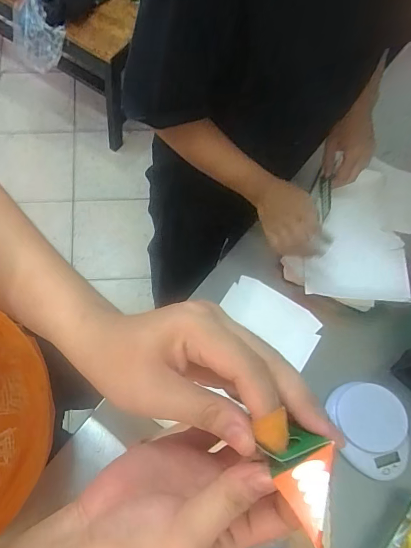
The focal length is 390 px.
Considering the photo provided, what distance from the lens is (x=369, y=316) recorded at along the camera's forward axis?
79.3cm

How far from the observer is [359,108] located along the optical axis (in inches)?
29.26

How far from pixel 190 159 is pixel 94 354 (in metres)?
0.51

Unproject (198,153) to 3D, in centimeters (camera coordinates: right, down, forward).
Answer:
(-2.7, -18.4, 68.4)

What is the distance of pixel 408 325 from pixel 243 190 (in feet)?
1.24

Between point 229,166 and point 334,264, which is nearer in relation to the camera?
point 229,166

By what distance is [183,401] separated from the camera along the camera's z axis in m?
0.21

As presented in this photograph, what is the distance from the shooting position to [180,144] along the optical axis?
682 millimetres

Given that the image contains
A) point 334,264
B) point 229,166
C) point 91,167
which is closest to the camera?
point 229,166

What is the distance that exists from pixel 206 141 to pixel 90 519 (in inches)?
22.92

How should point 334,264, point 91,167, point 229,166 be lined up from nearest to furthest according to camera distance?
point 229,166 → point 334,264 → point 91,167

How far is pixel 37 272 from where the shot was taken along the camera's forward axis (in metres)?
0.28

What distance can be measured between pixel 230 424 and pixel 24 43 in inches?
76.54

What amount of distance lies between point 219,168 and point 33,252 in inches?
17.78

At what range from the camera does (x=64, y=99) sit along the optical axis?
1976mm

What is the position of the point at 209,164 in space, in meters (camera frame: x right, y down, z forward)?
(-0.010, -0.169, 0.692)

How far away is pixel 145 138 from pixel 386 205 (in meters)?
1.40

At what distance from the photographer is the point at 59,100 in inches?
77.76

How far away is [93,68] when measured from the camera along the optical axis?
163.0 centimetres

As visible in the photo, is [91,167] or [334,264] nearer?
[334,264]

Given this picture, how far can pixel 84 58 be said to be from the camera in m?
1.59

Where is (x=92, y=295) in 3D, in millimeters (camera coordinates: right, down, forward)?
(-91, 20, 287)
